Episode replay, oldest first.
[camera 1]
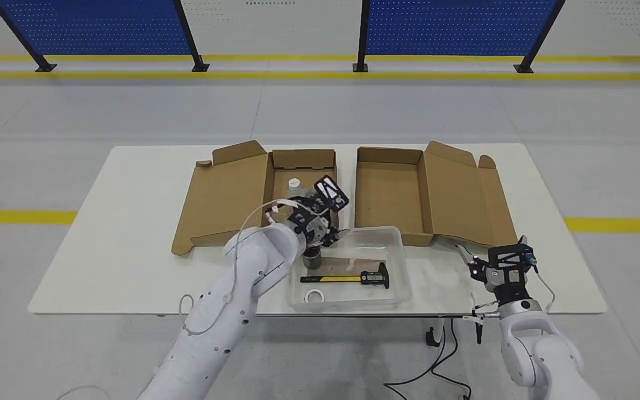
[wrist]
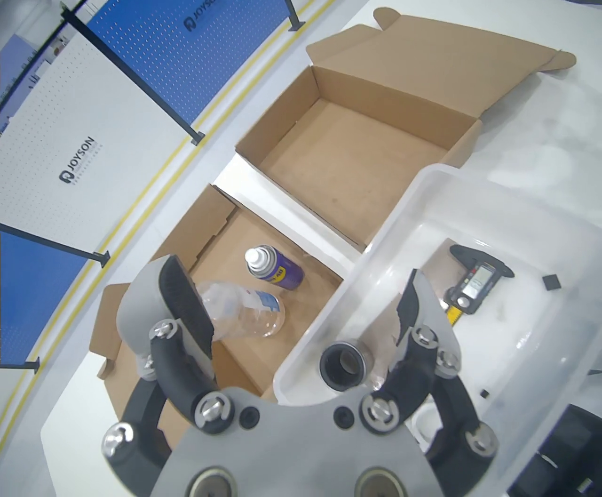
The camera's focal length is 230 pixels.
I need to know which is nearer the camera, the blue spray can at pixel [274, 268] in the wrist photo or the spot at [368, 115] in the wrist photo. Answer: The blue spray can at pixel [274, 268] in the wrist photo is closest.
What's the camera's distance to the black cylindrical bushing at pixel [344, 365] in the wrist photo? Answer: I'd estimate 28.2 centimeters.
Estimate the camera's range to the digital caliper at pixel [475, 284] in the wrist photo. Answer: Its depth is about 25.3 centimeters.
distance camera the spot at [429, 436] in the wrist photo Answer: Depth: 23.9 centimeters.
